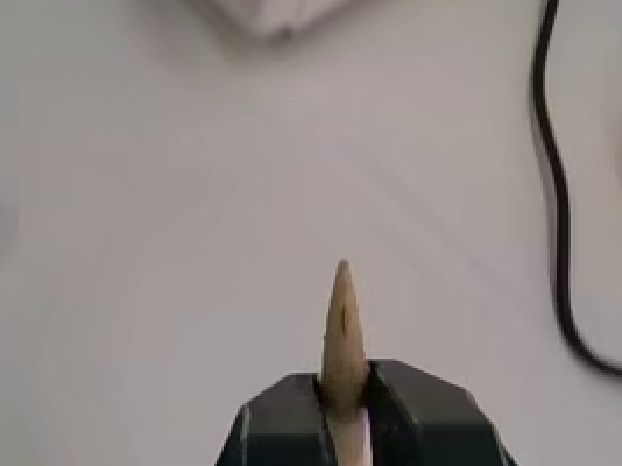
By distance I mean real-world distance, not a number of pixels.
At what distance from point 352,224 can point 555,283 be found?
0.311 ft

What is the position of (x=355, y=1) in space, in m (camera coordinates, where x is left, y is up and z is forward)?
(-0.022, 0.114, 0.467)

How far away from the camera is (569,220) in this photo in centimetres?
42.4

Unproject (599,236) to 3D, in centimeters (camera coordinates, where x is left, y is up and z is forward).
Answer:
(-13.4, -0.2, 42.8)

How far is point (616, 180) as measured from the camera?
44.6 cm

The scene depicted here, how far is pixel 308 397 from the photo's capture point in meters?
0.087

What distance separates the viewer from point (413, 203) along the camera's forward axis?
0.416m

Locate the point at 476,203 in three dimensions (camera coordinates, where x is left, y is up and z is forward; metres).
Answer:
(-0.075, 0.013, 0.424)

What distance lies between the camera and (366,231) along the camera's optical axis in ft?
1.320

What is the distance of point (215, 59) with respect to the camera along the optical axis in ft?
1.401

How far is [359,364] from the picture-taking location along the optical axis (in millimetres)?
99

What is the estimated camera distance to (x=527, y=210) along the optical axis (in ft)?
1.405

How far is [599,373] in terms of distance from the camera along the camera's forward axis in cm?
39.1
